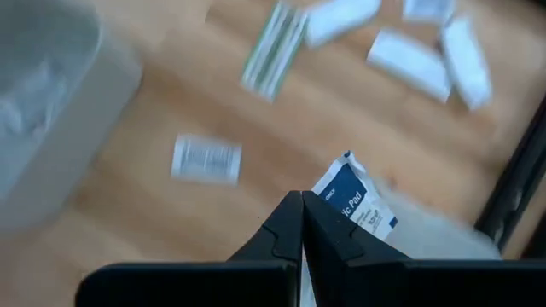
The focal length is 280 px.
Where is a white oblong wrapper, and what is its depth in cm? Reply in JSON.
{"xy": [398, 54], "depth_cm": 27.1}
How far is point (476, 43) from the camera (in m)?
0.27
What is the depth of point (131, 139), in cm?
26.3
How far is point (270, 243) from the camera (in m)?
0.07
